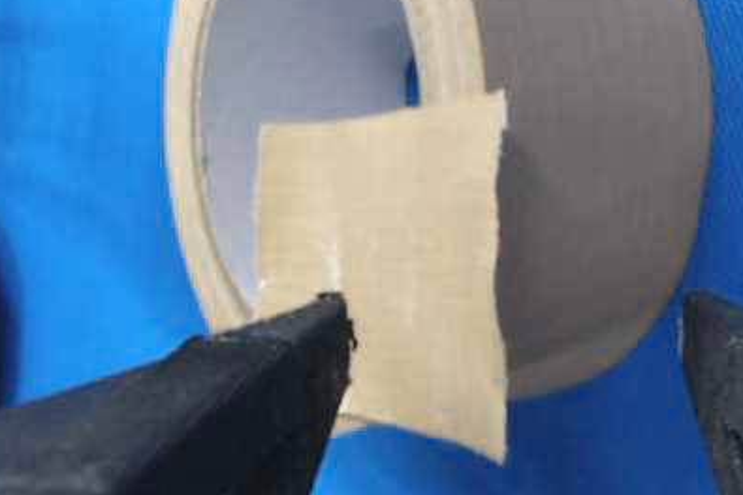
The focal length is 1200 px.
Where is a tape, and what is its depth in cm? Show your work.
Pixel: (395, 275)
Opposite edges: (380, 115), (380, 422)
Apparent span = 422 - 115 = 307 px
Real span ≈ 4.6 cm
Distance = focal length · real span / apparent span = 1200 · 4.6 / 307 = 18.0 cm
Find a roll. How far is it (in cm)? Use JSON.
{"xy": [555, 83], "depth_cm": 16.9}
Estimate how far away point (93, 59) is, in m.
0.383
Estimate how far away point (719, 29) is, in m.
0.192
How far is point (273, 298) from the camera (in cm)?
20.8
